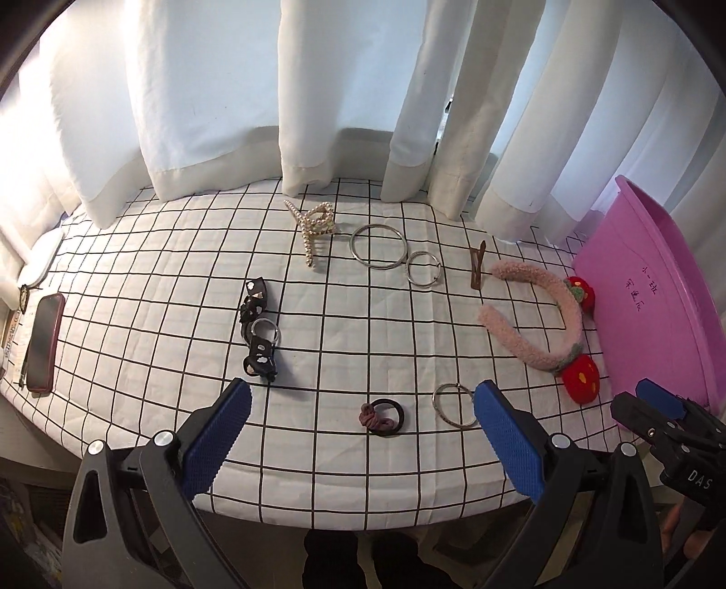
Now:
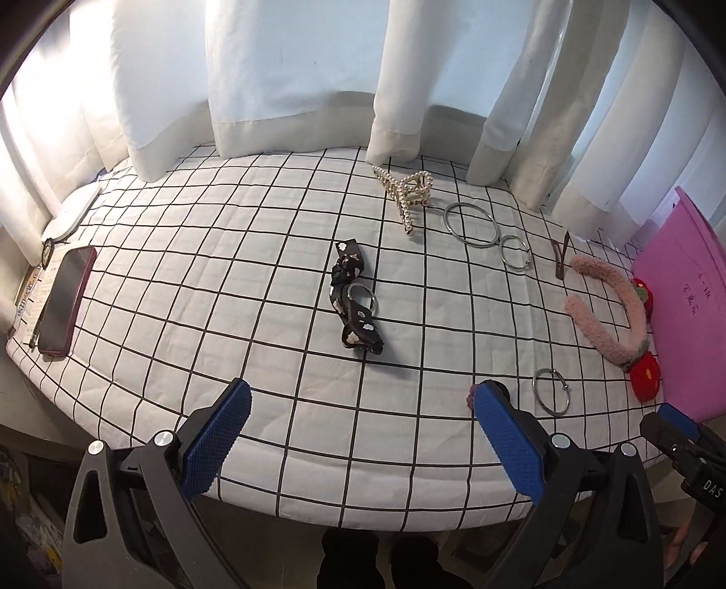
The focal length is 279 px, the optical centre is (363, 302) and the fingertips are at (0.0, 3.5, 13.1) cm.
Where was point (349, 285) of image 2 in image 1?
[253, 322]
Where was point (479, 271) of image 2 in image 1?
[380, 294]
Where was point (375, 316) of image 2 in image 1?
[277, 346]
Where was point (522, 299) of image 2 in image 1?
[426, 316]
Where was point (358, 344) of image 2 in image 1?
[256, 374]
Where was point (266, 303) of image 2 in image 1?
[193, 340]
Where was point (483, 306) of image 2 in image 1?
[380, 328]
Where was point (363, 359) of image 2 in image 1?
[268, 385]
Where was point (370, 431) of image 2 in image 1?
[275, 444]
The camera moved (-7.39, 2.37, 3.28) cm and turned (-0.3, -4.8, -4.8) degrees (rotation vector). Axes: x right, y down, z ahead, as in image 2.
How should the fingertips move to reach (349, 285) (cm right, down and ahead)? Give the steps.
Match in image 1: (253, 322)
Lens distortion: too large to triangulate
Depth by eye ≈ 23.1 cm
Right of the camera = (x - centre x) * depth / focal length = (349 - 363) * 23.1 / 279 = -1.2 cm
Down from the camera = (y - centre y) * depth / focal length = (285 - 302) * 23.1 / 279 = -1.4 cm
From the fingertips = (right, down, depth) - fingertips = (-1.2, -1.4, 23.1) - (0.0, 3.5, 13.1) = (-1.2, -4.9, 10.0) cm
Between the fingers? no
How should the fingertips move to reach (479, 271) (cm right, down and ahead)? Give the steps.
Match in image 1: (380, 294)
Lens distortion: too large to triangulate
Depth by eye ≈ 26.6 cm
Right of the camera ≈ 11.9 cm
Down from the camera ≈ -3.2 cm
From the fingertips = (right, down, depth) - fingertips = (11.9, -3.2, 26.6) - (0.0, 3.5, 13.1) = (11.9, -6.7, 13.5) cm
Between the fingers? no
